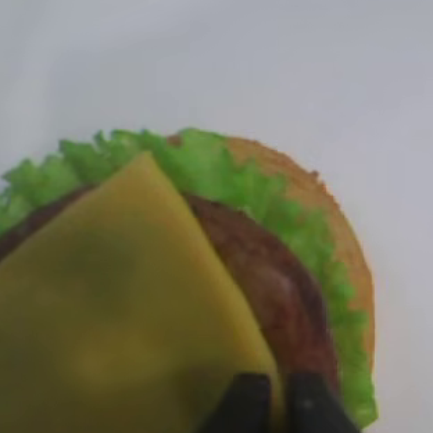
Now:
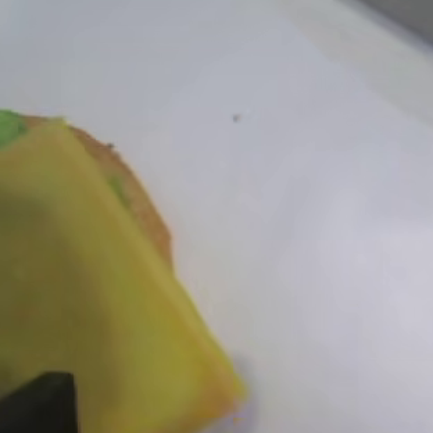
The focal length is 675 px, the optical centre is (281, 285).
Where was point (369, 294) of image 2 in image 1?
out of view
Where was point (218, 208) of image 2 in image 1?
[425, 247]
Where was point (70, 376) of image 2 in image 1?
on the gripper
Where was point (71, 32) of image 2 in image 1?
[275, 41]
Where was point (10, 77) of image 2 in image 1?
[206, 89]
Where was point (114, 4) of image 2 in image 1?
[325, 10]
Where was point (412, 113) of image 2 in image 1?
out of view
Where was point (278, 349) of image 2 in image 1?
out of view
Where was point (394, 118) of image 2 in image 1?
out of view
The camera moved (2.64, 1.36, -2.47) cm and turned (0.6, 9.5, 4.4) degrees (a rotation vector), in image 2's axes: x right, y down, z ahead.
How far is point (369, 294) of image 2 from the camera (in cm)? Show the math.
Same point in image 1: out of view, so can't triangulate
Depth by eye ≈ 21.0 cm
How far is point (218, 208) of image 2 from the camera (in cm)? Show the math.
Same point in image 1: (425, 247)
Lens distortion: small
Without the rotation = (425, 247) rotated by (-0.6, -9.5, -4.4) degrees = (308, 248)
Disparity in x = 308 − 218 = 90 px
Pixels from centre = 308 − 281 = 27 px
Depth = (focal length × move right − pixels from centre × move ahead) ÷ disparity = (675 × 2.64 − 27 × (-2.47)) ÷ 90 = (1782 − (-66.69)) ÷ 90 = 1848.69 ÷ 90 = 20.5 cm
